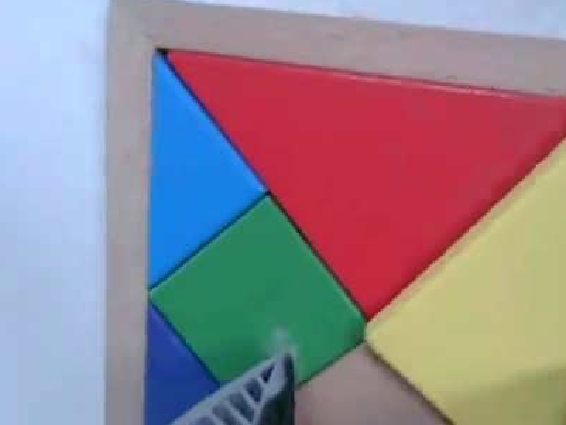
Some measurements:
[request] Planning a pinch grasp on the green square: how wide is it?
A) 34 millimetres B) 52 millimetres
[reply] A
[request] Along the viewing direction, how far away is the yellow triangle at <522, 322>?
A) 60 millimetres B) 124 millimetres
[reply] B
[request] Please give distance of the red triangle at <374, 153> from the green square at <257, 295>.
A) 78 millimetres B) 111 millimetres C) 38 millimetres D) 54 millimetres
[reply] C
